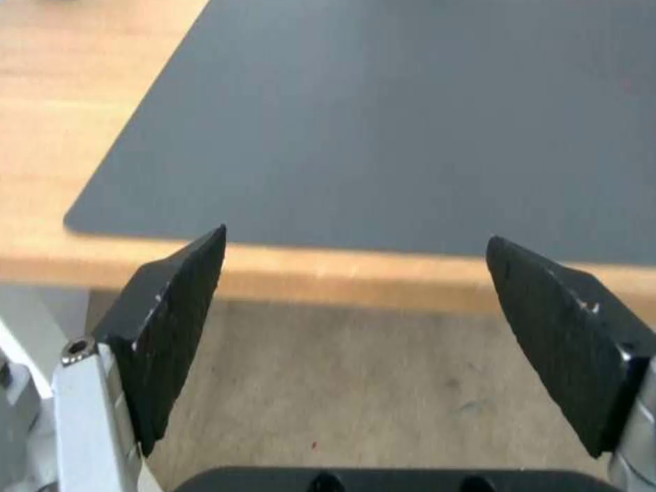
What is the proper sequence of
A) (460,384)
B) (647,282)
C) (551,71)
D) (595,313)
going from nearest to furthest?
1. (595,313)
2. (647,282)
3. (551,71)
4. (460,384)

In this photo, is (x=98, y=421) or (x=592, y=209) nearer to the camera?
(x=98, y=421)

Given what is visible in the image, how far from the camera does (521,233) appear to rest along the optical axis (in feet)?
0.71

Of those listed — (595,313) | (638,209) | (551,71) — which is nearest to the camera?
(595,313)

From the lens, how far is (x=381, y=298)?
21.0 cm

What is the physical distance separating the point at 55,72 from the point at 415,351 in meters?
0.99

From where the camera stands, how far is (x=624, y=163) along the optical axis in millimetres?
256

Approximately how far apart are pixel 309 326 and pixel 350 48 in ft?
2.73

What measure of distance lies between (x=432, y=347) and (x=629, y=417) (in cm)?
105.5

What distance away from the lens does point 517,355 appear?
41.65 inches

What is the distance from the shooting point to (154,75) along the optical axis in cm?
33.0

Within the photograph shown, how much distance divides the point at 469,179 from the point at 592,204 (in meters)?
0.08

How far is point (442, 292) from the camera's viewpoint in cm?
20.4

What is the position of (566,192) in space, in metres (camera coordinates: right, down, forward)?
(0.169, -0.029, 0.238)

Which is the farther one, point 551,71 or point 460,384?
point 460,384

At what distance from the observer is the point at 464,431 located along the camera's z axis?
92.9 centimetres

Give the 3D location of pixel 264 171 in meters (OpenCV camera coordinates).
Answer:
(-0.047, -0.041, 0.248)

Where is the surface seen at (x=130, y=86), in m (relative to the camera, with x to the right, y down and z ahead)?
(-0.186, -0.112, 0.317)

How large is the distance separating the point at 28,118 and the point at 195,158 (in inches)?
6.24

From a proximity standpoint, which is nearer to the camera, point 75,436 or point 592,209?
point 75,436

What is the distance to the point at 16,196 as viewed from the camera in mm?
231

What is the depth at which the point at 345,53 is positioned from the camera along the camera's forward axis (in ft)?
1.19

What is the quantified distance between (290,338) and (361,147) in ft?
2.89
